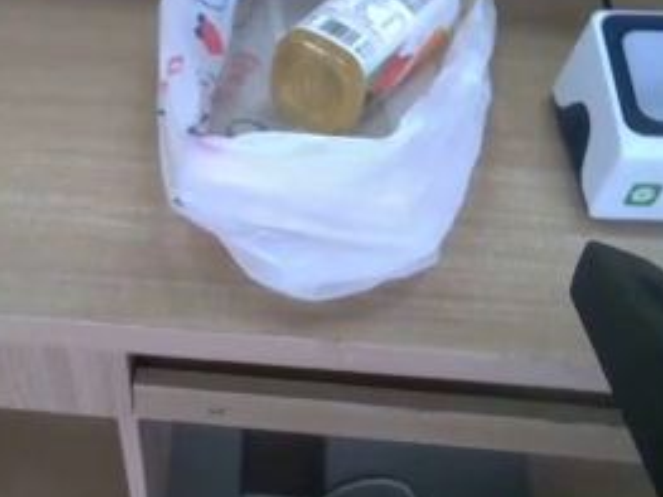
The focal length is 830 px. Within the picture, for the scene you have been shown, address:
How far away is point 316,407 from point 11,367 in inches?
7.88

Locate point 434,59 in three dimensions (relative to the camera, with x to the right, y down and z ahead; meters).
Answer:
(0.064, -0.122, 0.579)

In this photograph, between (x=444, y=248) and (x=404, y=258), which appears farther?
(x=444, y=248)

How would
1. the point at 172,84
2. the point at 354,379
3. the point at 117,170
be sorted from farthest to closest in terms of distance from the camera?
the point at 354,379
the point at 117,170
the point at 172,84

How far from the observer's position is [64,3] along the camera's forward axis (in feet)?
1.96

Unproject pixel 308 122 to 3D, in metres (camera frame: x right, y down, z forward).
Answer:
(-0.016, -0.078, 0.541)

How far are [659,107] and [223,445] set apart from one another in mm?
808

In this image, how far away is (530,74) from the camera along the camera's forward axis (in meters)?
0.62

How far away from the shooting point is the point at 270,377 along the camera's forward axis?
0.54m

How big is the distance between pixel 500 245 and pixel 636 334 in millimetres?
397

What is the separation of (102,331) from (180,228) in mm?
81

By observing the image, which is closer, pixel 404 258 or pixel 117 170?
pixel 404 258

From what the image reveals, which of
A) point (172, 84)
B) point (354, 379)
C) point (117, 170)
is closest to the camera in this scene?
point (172, 84)

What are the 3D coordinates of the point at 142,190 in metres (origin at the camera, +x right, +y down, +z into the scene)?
(-0.114, -0.035, 0.500)

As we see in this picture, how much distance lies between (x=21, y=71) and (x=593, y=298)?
0.50 metres

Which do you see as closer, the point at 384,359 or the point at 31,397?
the point at 384,359

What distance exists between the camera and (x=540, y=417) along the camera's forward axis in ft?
1.83

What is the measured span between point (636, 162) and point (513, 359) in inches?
5.17

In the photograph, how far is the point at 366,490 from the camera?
45.39 inches

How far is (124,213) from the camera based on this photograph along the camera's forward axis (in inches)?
19.15

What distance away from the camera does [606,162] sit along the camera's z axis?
0.52 meters

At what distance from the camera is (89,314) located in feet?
1.44

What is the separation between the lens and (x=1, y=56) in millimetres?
553
